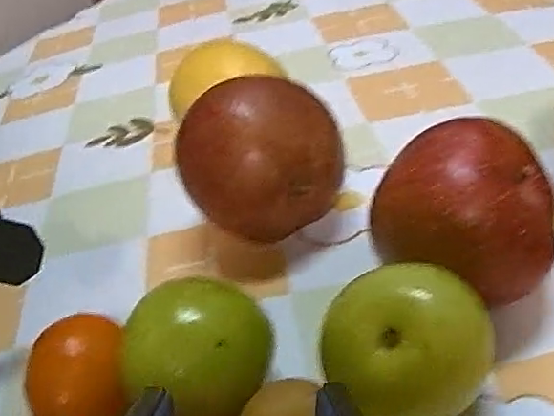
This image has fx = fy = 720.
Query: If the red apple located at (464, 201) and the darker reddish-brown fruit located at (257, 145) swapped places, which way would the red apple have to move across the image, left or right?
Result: left
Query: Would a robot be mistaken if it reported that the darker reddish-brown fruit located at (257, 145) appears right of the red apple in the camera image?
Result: yes
